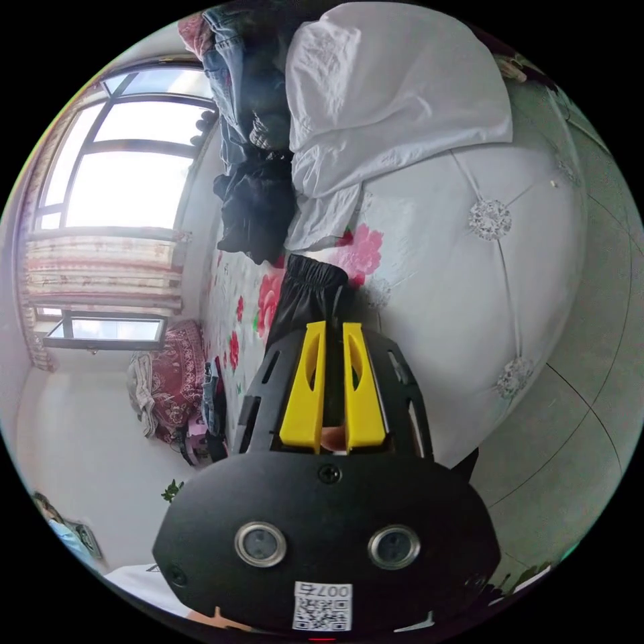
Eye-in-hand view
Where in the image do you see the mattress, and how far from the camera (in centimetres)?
(483, 282), 9.7 centimeters

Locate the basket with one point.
basket not found

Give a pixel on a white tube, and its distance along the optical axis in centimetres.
no white tube in view

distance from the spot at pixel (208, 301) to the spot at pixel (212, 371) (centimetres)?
approximately 75.9 centimeters

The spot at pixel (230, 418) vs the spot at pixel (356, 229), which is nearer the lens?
the spot at pixel (356, 229)

